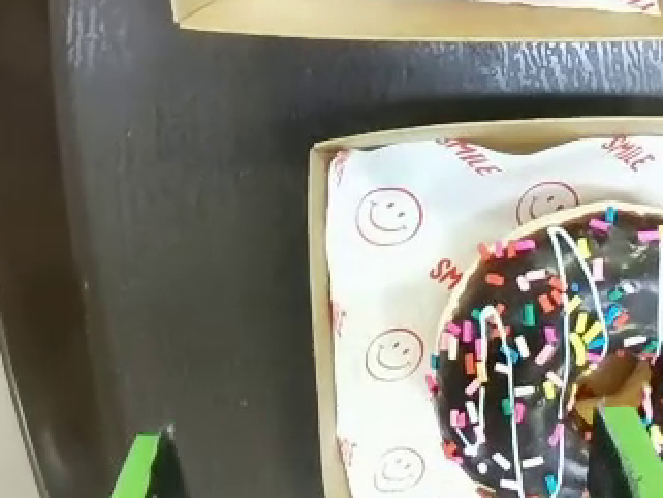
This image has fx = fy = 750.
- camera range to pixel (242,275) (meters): 0.226
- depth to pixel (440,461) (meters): 0.229
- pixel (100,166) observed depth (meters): 0.219
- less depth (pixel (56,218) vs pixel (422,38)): pixel (422,38)
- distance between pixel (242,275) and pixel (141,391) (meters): 0.058
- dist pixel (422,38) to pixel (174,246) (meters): 0.103
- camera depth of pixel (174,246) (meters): 0.225
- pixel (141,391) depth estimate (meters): 0.245
